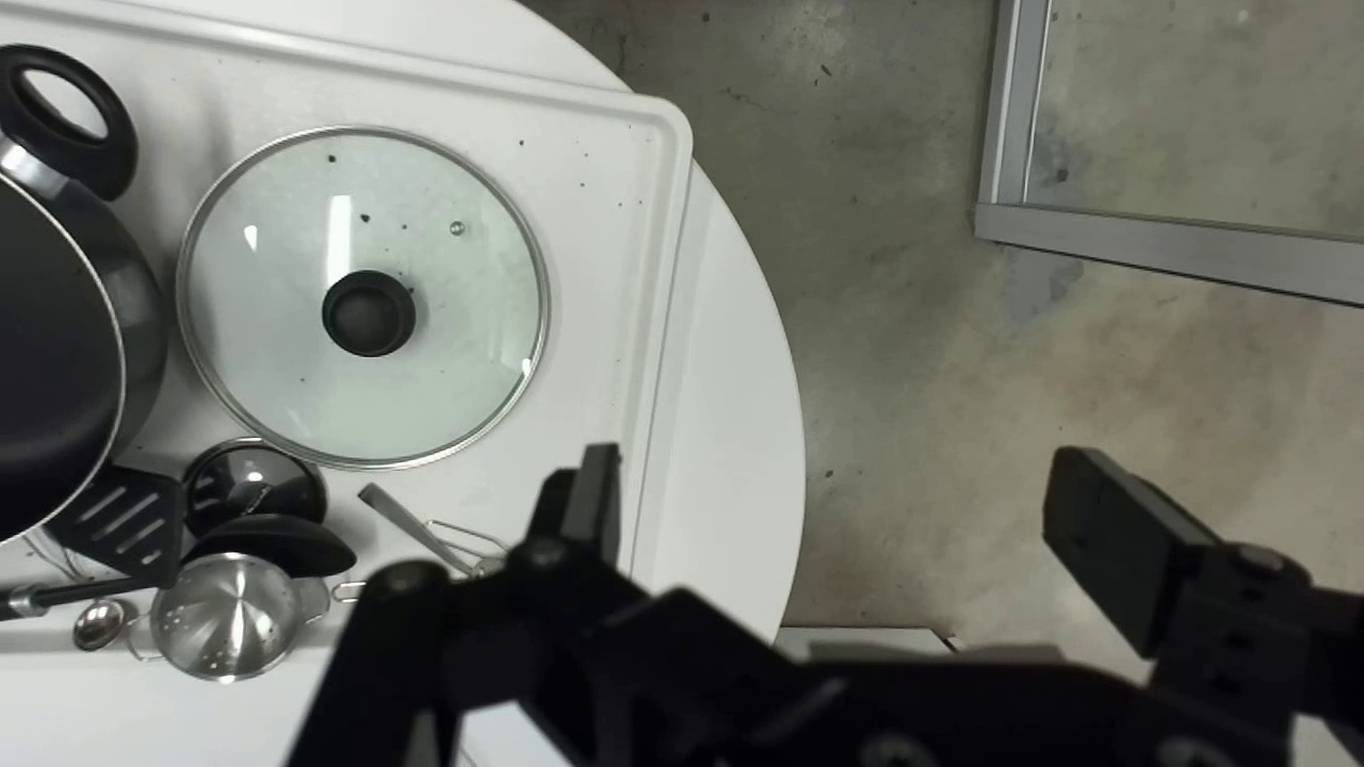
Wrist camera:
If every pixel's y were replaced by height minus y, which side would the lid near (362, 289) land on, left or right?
left
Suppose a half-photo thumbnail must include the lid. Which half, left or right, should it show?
left
